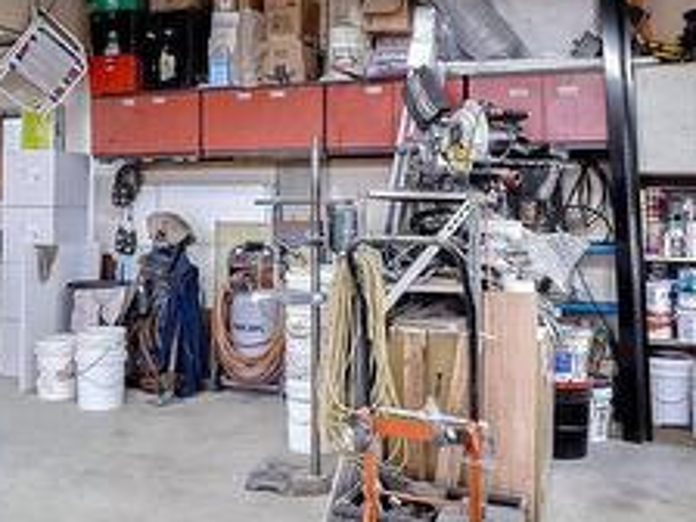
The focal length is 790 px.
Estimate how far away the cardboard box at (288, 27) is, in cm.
584.6
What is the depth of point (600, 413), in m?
4.910
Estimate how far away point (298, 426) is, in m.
4.613
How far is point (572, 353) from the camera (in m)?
4.566
